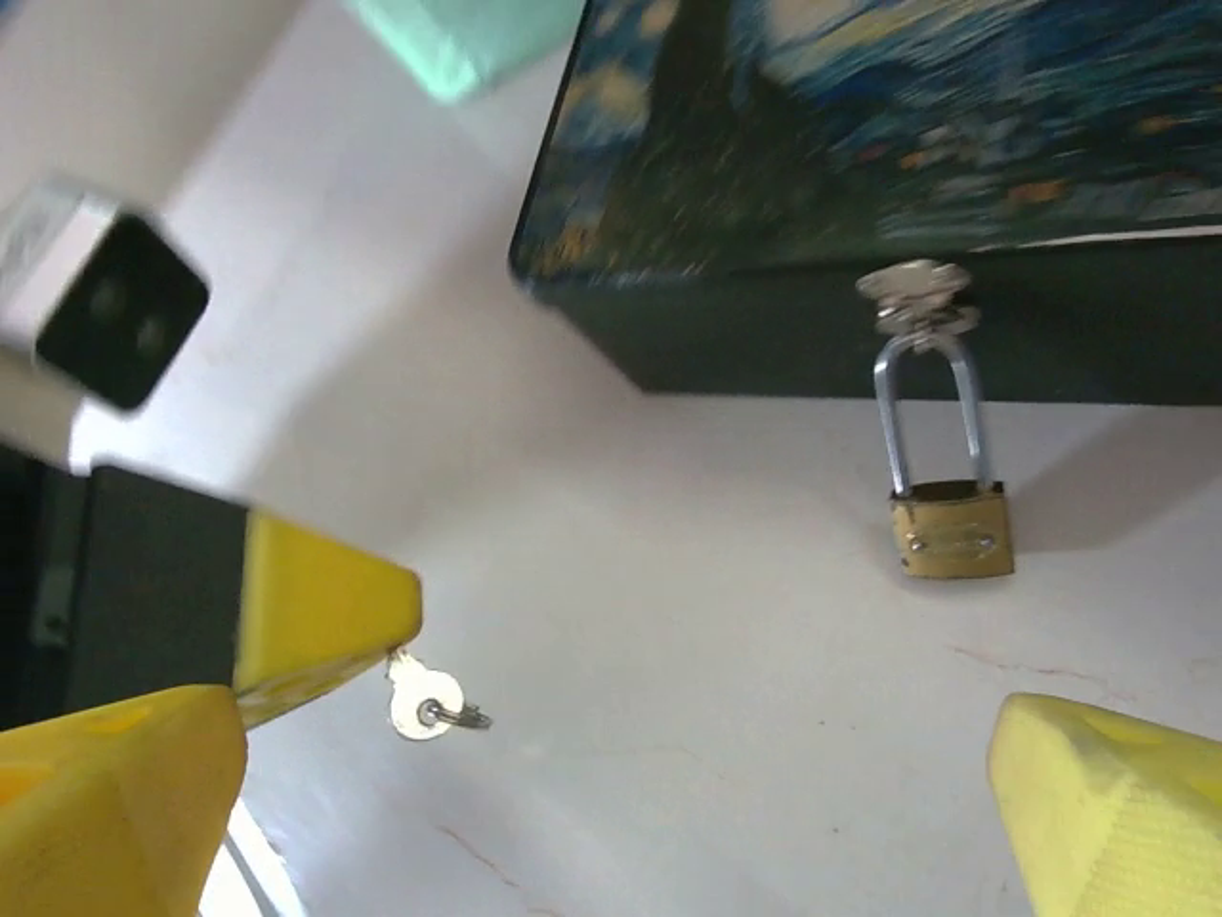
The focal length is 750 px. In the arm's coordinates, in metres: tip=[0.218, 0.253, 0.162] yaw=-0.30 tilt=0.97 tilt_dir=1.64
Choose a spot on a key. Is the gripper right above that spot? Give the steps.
Key: pixel (436, 703)
Where the gripper would land: (859, 760)
Offset right in the image ≈ -0.073 m
Offset up in the image ≈ 0.010 m
Image right, in the arm's axes = (cos(yaw), sin(yaw)) = (cos(-0.30), sin(-0.30)) = (0.955, -0.296)
Image up, in the arm's axes = (-sin(yaw), cos(yaw)) = (0.296, 0.955)
Move = offset right × image right + offset up × image up = -0.073 × (0.955, -0.296) + 0.010 × (0.296, 0.955) = (-0.067, 0.031) m
Target = tip + move = (0.218, 0.253) + (-0.067, 0.031) = (0.151, 0.284) m
Length of the move = √((-0.067)² + 0.031²) = 0.074 m
Lined up (within 0.02 m)? 0.074 ≥ 0.02, so no
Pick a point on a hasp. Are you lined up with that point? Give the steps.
Hasp: pixel (917, 291)
Where the gripper would land: (859, 760)
Offset right in the image ≈ 0.041 m
Offset up in the image ≈ 0.102 m
Image right, in the arm's axes = (cos(yaw), sin(yaw)) = (cos(-0.30), sin(-0.30)) = (0.955, -0.296)
Image up, in the arm's axes = (-sin(yaw), cos(yaw)) = (0.296, 0.955)
Move = offset right × image right + offset up × image up = 0.041 × (0.955, -0.296) + 0.102 × (0.296, 0.955) = (0.069, 0.085) m
Target = tip + move = (0.218, 0.253) + (0.069, 0.085) = (0.287, 0.338) m
Length of the move = √(0.069² + 0.085²) = 0.109 m
Lined up (within 0.02 m)? 0.109 ≥ 0.02, so no
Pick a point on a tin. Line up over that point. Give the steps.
Tin: pixel (858, 115)
Where the gripper would land: (859, 760)
Offset right in the image ≈ 0.035 m
Offset up in the image ≈ 0.150 m
Image right, in the arm's axes = (cos(yaw), sin(yaw)) = (cos(-0.30), sin(-0.30)) = (0.955, -0.296)
Image up, in the arm's axes = (-sin(yaw), cos(yaw)) = (0.296, 0.955)
Move = offset right × image right + offset up × image up = 0.035 × (0.955, -0.296) + 0.150 × (0.296, 0.955) = (0.078, 0.133) m
Target = tip + move = (0.218, 0.253) + (0.078, 0.133) = (0.296, 0.386) m
Length of the move = √(0.078² + 0.133²) = 0.154 m
Lined up already (within 0.02 m)? 0.154 ≥ 0.02, so no
